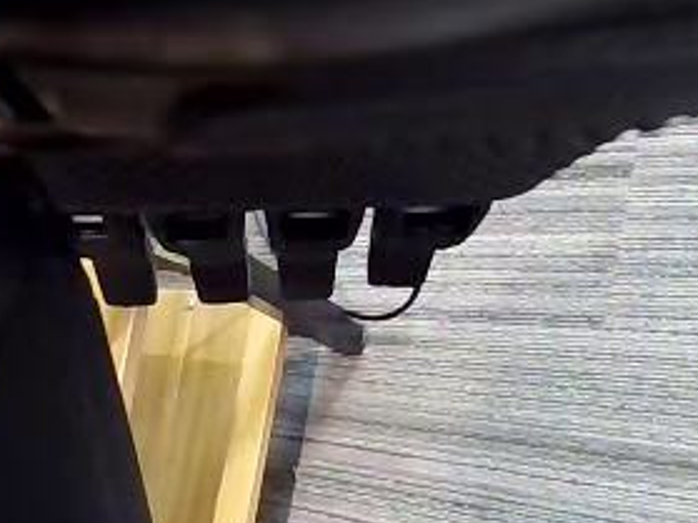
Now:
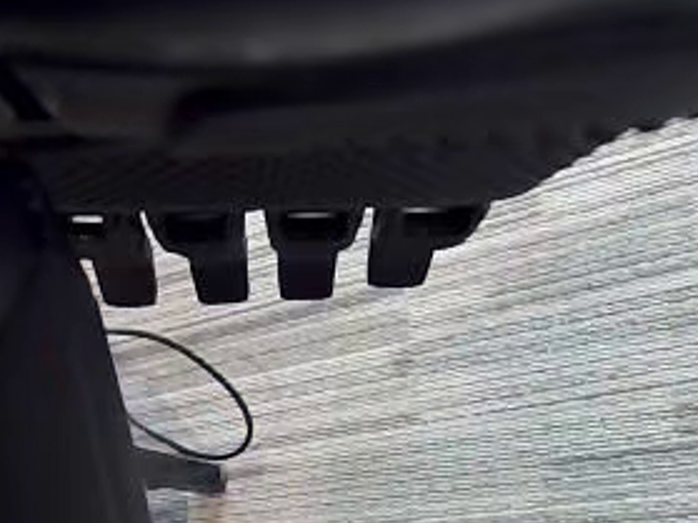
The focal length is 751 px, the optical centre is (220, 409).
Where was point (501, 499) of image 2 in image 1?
[670, 432]
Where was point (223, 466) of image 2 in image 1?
[368, 329]
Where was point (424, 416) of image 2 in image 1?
[607, 326]
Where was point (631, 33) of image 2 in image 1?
on the gripper
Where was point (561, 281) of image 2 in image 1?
out of view
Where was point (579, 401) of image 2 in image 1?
out of view
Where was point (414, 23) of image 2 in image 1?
on the gripper
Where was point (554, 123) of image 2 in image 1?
on the gripper
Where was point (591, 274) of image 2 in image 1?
out of view
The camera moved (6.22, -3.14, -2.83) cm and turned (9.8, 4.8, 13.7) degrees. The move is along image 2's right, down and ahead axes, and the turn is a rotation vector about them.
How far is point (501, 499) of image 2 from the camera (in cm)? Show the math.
In image 1: (670, 432)
Lens distortion: small
With the camera's turn undone = (670, 432) rotated by (-9.8, -4.8, -13.7) degrees = (600, 460)
Disparity in x = 600 - 501 = 99 px
Pixels from centre = 600 - 220 = 380 px
Depth = (focal length * move right - pixels from centre * move ahead) / disparity = (751 * 6.22 - 380 * (-2.83)) / 99 = (4671.22 - (-1075.4)) / 99 = 5746.62 / 99 = 58.0 cm
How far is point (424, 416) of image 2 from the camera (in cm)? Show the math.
In image 1: (607, 326)
Lens distortion: small
With the camera's turn undone = (607, 326) rotated by (-9.8, -4.8, -13.7) degrees = (512, 377)
Disparity in x = 512 - 424 = 88 px
Pixels from centre = 512 - 220 = 292 px
Depth = (focal length * move right - pixels from centre * move ahead) / disparity = (751 * 6.22 - 292 * (-2.83)) / 88 = (4671.22 - (-826.36)) / 88 = 5497.58 / 88 = 62.5 cm
